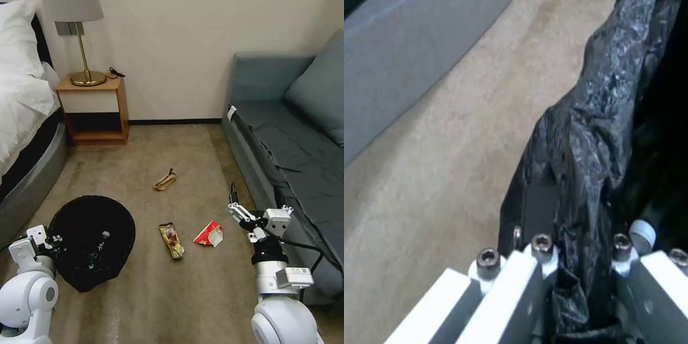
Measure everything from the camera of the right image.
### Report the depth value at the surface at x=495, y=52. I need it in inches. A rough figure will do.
around 28 inches

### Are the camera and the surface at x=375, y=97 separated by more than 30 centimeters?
yes

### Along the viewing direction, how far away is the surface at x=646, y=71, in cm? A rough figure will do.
around 12 centimeters

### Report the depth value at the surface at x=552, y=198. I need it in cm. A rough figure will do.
around 11 centimeters

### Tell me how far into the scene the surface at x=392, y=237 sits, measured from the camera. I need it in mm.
around 475 millimeters

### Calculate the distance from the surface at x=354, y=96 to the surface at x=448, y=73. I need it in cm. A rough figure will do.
around 23 centimeters

